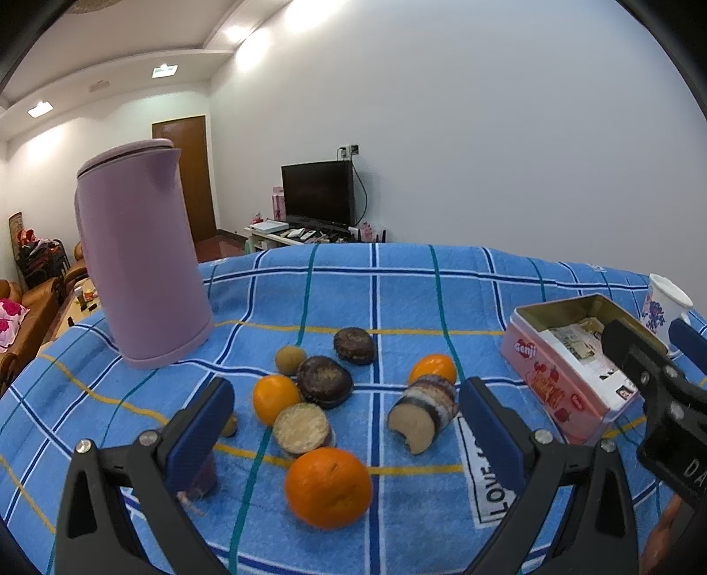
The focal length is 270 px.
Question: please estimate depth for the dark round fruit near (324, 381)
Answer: It's about 19.7 cm away.

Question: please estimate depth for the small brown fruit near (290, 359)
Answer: It's about 22.5 cm away.

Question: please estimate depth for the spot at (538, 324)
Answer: It's about 25.4 cm away.

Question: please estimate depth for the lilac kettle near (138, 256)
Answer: It's about 19.9 cm away.

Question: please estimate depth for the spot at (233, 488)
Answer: It's about 13.4 cm away.

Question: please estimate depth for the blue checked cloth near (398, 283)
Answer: It's about 32.0 cm away.

